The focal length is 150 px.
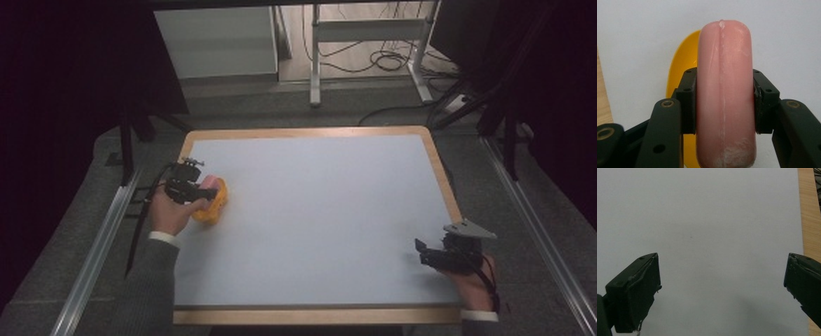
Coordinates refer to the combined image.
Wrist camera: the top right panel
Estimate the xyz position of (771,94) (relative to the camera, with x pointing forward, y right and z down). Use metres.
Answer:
(0.069, 0.029, 0.005)

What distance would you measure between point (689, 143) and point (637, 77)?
0.11 metres

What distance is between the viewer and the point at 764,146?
168 mm

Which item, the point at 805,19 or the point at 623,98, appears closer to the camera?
the point at 623,98

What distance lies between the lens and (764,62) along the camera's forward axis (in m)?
0.19

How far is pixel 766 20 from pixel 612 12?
0.21 m

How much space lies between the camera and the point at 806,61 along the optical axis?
19.4 centimetres

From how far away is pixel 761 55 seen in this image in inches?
7.70

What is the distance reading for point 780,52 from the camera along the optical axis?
19.7 cm

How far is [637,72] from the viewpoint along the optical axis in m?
0.19

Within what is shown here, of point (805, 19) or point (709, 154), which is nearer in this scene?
point (709, 154)

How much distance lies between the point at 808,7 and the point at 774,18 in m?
0.06

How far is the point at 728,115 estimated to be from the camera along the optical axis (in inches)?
2.66

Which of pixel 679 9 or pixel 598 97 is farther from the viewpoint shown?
pixel 679 9

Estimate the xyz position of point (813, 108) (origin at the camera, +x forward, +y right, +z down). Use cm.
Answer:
(17.8, 12.6, 3.0)

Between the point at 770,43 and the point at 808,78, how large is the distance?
66 mm

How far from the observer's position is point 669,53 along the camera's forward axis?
7.77 inches
